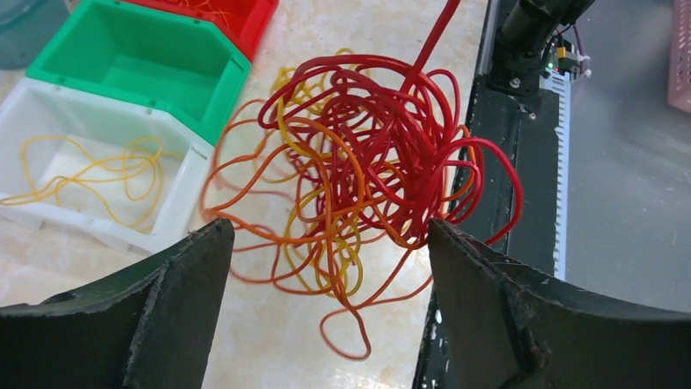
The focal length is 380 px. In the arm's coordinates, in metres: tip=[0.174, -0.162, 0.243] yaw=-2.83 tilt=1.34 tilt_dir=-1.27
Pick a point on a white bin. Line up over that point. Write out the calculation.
White bin: at (45, 108)
Spot straight below the gripper: (320, 311)
Offset right in the image ≈ -0.273 m
Offset up in the image ≈ 0.177 m
Image right, in the arm's axes = (cos(yaw), sin(yaw)) = (cos(-2.83), sin(-2.83)) = (-0.952, -0.307)
Image up, in the arm's axes = (-sin(yaw), cos(yaw)) = (0.307, -0.952)
Move = offset right × image right + offset up × image up = -0.273 × (-0.952, -0.307) + 0.177 × (0.307, -0.952) = (0.314, -0.085) m
Target = tip + move = (0.174, -0.162) + (0.314, -0.085) = (0.488, -0.247) m
Length of the move = √(0.314² + (-0.085)²) = 0.325 m
Lined up before the move (within 0.02 m)? 0.325 ≥ 0.02, so no
